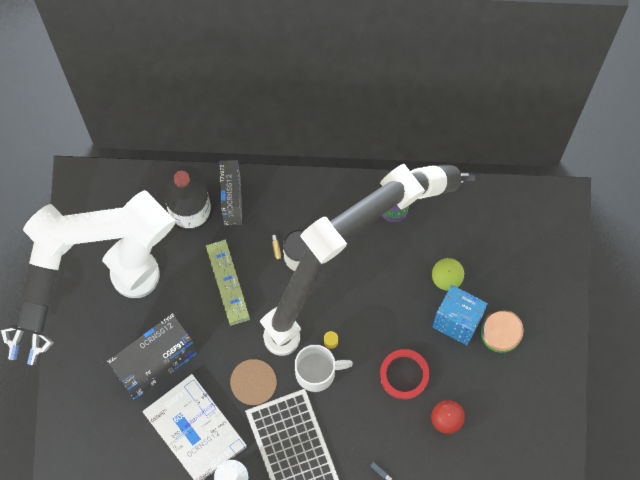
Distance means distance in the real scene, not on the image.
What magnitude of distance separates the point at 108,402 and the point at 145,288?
0.806 feet

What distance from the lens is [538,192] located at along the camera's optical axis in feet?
15.872

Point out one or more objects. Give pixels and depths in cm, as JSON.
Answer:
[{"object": "can", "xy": [502, 331], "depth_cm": 474.5}]

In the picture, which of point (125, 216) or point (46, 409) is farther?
point (46, 409)

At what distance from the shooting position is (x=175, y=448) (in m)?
4.698

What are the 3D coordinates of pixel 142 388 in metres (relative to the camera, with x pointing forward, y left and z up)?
(4.694, 0.360, -0.301)

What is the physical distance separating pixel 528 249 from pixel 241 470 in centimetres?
76.8

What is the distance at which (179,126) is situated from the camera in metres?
5.484

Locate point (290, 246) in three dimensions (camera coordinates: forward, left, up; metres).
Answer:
(4.691, 0.060, -0.013)

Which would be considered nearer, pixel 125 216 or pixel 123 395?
pixel 125 216

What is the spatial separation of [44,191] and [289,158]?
610 mm

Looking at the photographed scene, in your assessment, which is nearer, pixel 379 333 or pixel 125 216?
pixel 125 216

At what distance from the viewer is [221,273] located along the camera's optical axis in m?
4.763

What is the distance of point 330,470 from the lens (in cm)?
470.8

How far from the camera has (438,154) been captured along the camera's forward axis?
222.51 inches

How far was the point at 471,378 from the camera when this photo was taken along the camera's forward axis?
4.761 meters

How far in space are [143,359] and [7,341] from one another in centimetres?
28.0

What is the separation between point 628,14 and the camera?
580.3 cm
